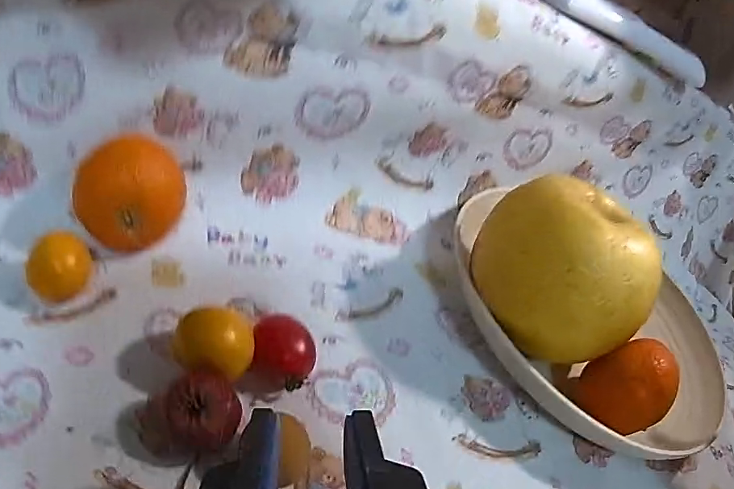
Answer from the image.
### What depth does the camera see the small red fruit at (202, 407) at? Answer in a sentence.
The camera is separated from the small red fruit at (202, 407) by 15 cm.

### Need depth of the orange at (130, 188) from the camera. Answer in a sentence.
From where the picture was taken, the orange at (130, 188) is about 19 cm away.

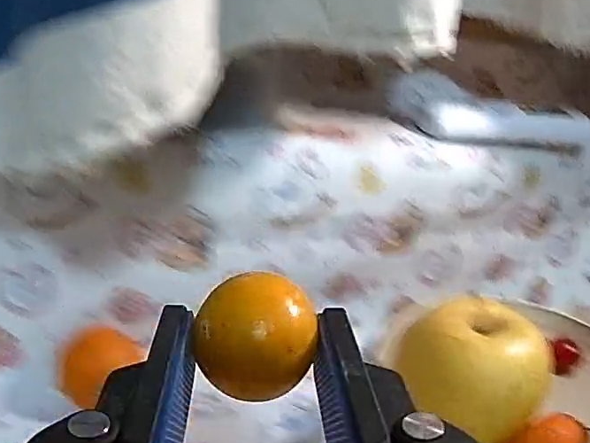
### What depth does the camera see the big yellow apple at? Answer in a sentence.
The camera is separated from the big yellow apple by 23 cm.

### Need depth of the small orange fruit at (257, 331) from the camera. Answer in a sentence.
From where the picture was taken, the small orange fruit at (257, 331) is about 11 cm away.

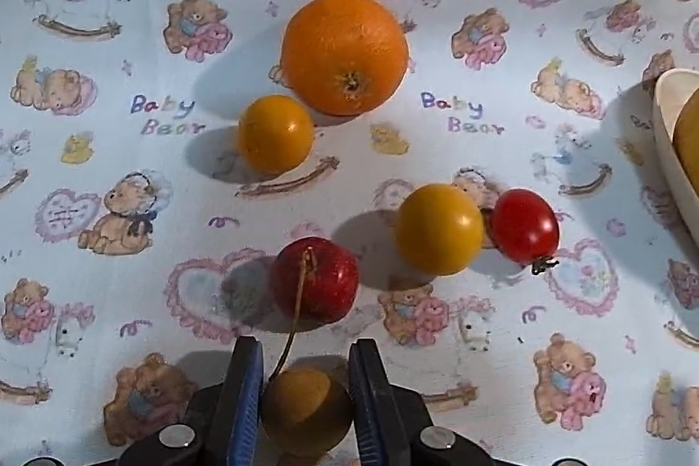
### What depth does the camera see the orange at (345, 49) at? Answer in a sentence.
The camera is separated from the orange at (345, 49) by 15 cm.

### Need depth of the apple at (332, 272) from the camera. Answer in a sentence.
From where the picture was taken, the apple at (332, 272) is about 13 cm away.

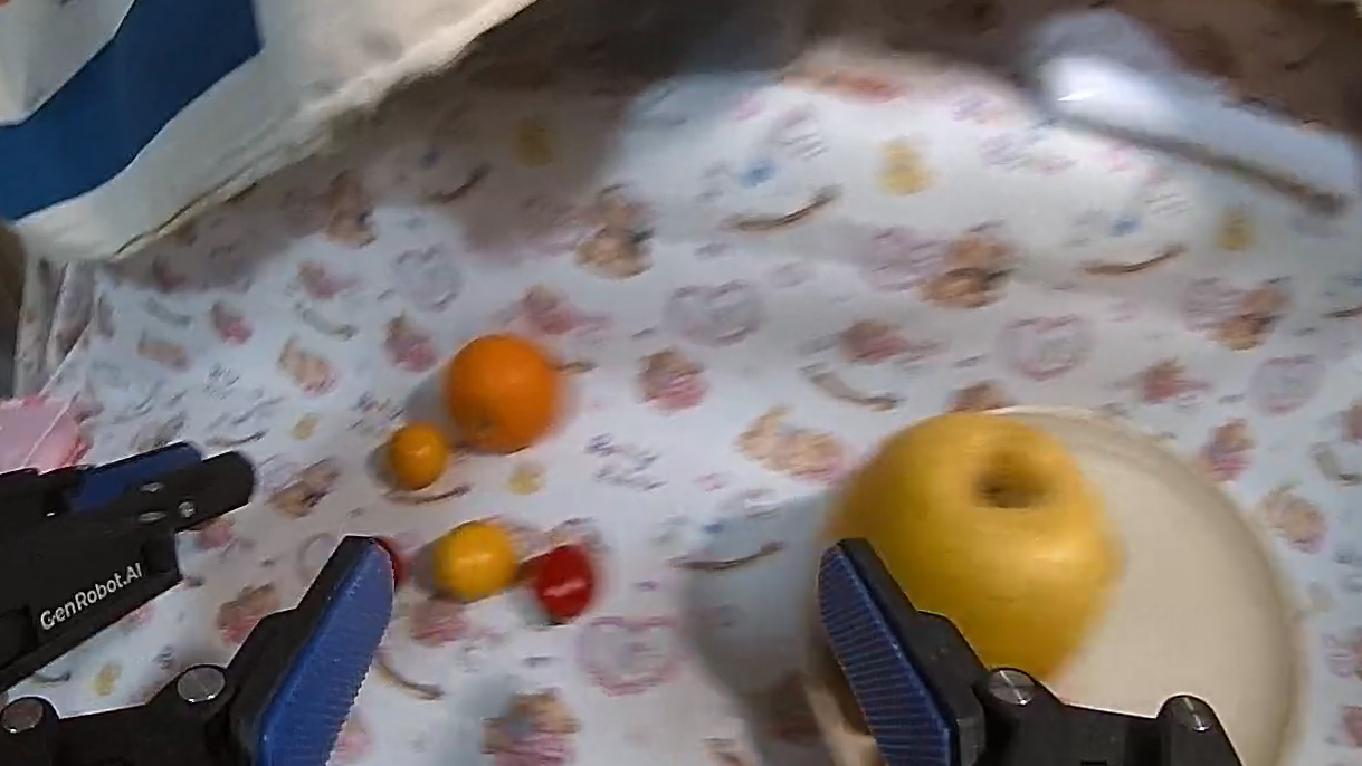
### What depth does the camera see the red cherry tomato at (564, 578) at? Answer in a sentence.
The camera is separated from the red cherry tomato at (564, 578) by 23 cm.

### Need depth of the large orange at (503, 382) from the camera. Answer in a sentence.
From where the picture was taken, the large orange at (503, 382) is about 28 cm away.

